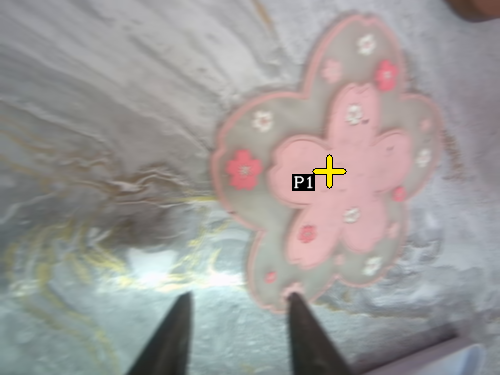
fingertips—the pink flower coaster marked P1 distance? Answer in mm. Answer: About 82mm.
